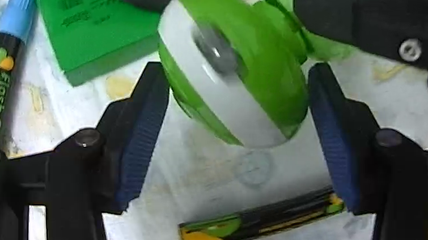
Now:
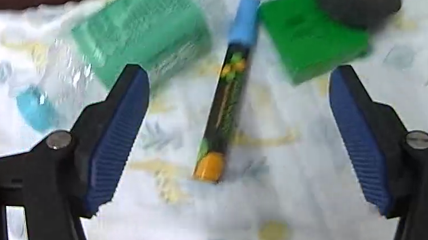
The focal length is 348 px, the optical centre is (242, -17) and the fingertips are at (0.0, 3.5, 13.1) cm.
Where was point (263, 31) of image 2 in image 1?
[40, 17]
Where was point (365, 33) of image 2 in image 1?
[159, 14]
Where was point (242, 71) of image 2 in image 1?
[11, 69]
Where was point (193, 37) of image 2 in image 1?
out of view
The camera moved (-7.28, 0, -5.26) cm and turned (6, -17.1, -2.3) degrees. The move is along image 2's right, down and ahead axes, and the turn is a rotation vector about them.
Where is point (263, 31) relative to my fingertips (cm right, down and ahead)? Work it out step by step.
Same point in image 1: (40, 17)
Lens distortion: too large to triangulate
Estimated depth ≈ 24.8 cm
Right of the camera = (x - centre x) × depth / focal length = (263 - 242) × 24.8 / 348 = 1.5 cm
Down from the camera = (y - centre y) × depth / focal length = (31 - (-17)) × 24.8 / 348 = 3.4 cm
From the fingertips = (right, down, depth) - fingertips = (1.5, 3.4, 24.8) - (0.0, 3.5, 13.1) = (1.5, -0.1, 11.7) cm
If I closed now, would that point be between the fingertips? no
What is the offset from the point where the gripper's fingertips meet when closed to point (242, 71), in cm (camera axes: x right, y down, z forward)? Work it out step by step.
Same point in image 1: (11, 69)
Lens distortion: too large to triangulate
Estimated depth ≈ 21.8 cm
Right of the camera = (x - centre x) × depth / focal length = (242 - 242) × 21.8 / 348 = 0.0 cm
Down from the camera = (y - centre y) × depth / focal length = (71 - (-17)) × 21.8 / 348 = 5.5 cm
From the fingertips = (right, down, depth) - fingertips = (0.0, 5.5, 21.8) - (0.0, 3.5, 13.1) = (0.0, 2.0, 8.7) cm
If I closed now, would that point be between the fingertips? no
